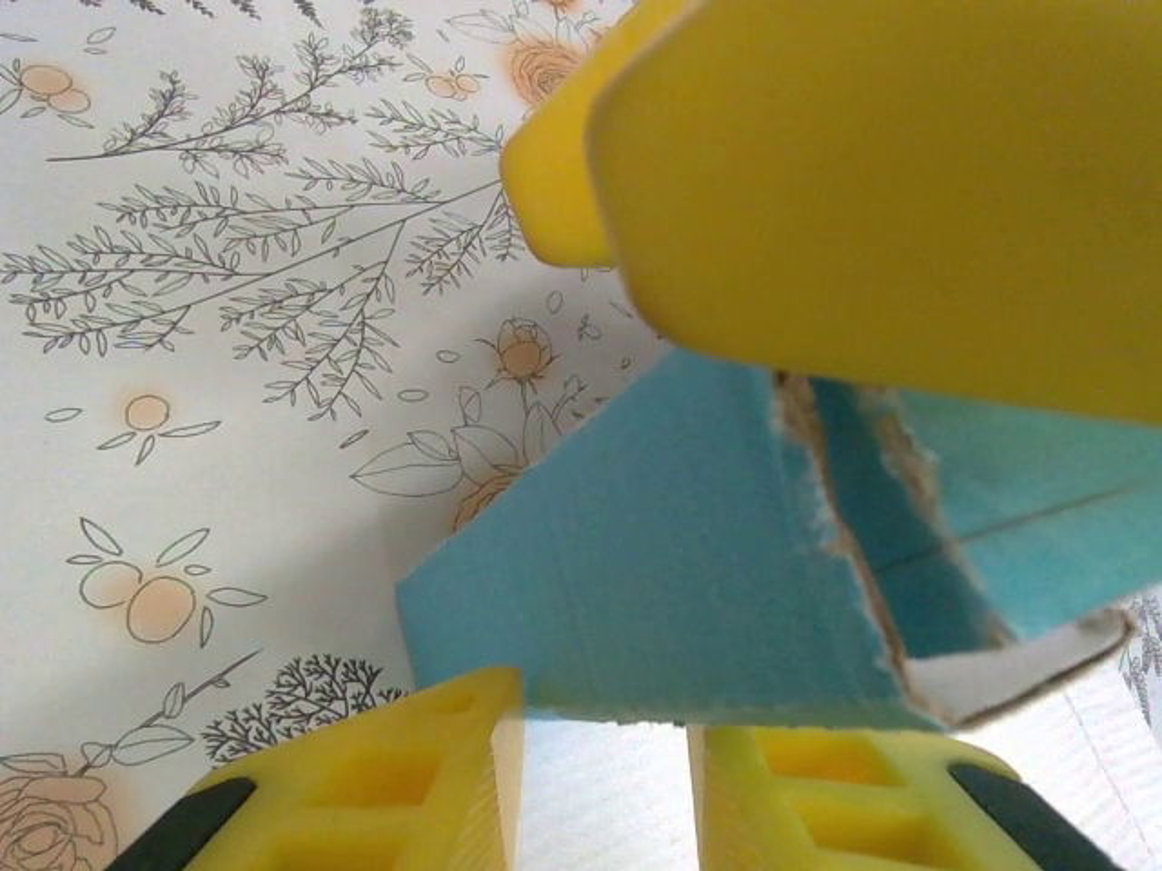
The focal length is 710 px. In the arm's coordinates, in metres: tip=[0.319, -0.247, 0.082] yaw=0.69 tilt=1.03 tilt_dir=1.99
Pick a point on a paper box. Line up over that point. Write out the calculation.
Paper box: at (752, 545)
Spot straight below the gripper: (600, 695)
Gap right in the picture ≈ -0.005 m (measured in the arm's xy plane; from this camera angle, the point appears right of the landing spot)
Gap up in the picture ≈ 0.004 m
Picture right, in the arm's axes = (cos(yaw), sin(yaw)) = (cos(0.69), sin(0.69)) = (0.771, 0.637)
Picture up, in the arm's axes = (-sin(yaw), cos(yaw)) = (-0.637, 0.771)
Move = gap right × picture right + gap up × picture up = -0.005 × (0.771, 0.637) + 0.004 × (-0.637, 0.771) = (-0.006, 0.000) m
Goal = tip + move = (0.319, -0.247) + (-0.006, 0.000) = (0.313, -0.247) m
Distance to move = √((-0.006)² + 0.000²) = 0.006 m
Lined up before the move (within 0.02 m)? 0.006 < 0.02, so yes
